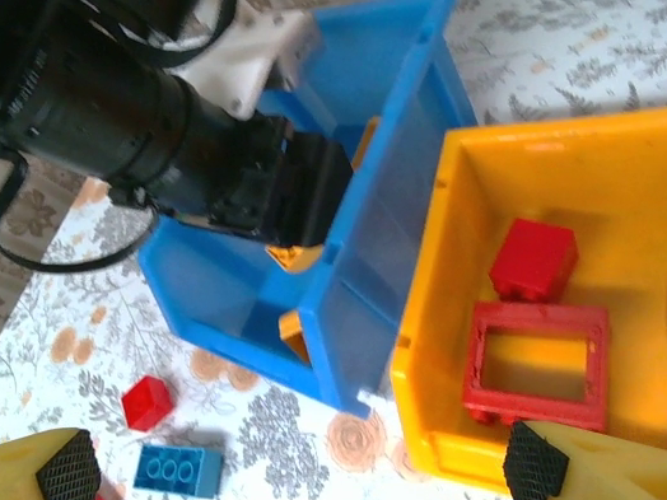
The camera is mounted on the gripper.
<question>Suppose someone mistakenly exchanged the positions of the red cube at <536, 260> and the blue brick at <182, 470>. Would the red cube at <536, 260> end up on the right or left of the blue brick at <182, 470> from this camera's view?</question>
<answer>left</answer>
<question>If the arm adds an item to the left end of the row formed by the red cube at <536, 260> and the blue brick at <182, 470>, which one does it go next to, the blue brick at <182, 470> or the red cube at <536, 260>?</question>
<answer>the blue brick</answer>
